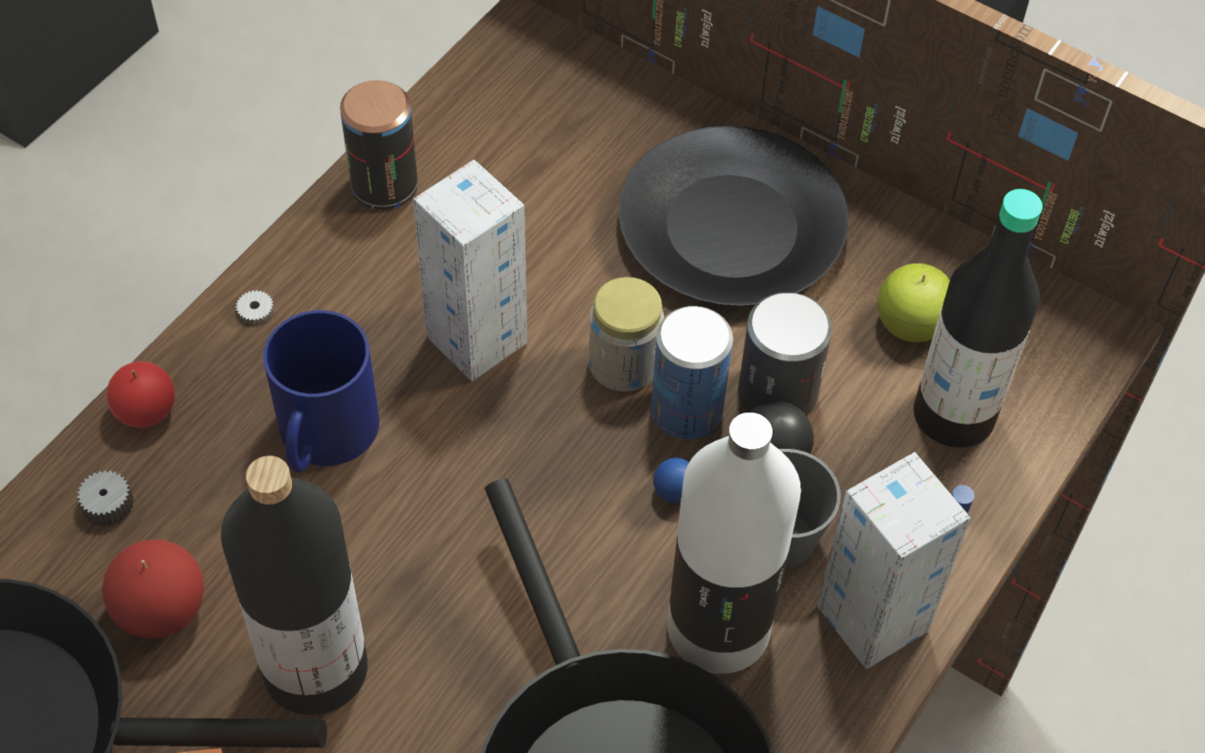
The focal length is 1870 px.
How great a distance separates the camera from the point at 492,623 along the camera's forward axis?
158.6cm

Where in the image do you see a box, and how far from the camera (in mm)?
(473, 268), 1590 mm

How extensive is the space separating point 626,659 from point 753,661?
0.114m

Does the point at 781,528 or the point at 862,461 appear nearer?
the point at 781,528

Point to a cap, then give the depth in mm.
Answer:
(963, 496), 1639 mm

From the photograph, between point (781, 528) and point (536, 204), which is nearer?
point (781, 528)

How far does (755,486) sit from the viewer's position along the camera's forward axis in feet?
4.434

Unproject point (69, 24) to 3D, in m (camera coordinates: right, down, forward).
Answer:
(-0.825, -0.545, 2.890)

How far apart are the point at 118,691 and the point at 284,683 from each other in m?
0.134

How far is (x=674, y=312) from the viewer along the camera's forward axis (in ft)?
5.325

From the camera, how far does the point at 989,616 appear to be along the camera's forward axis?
2336 millimetres

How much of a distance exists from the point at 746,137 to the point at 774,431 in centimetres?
37.8

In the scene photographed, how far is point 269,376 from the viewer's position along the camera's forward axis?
5.207 feet

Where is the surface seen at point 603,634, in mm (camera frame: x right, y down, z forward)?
(1, 219, 1582)

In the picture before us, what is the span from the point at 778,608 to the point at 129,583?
0.542 metres

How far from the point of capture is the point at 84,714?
1.528m

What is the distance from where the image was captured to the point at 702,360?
159.4 centimetres

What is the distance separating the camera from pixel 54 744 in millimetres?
1513

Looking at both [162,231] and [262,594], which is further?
[162,231]
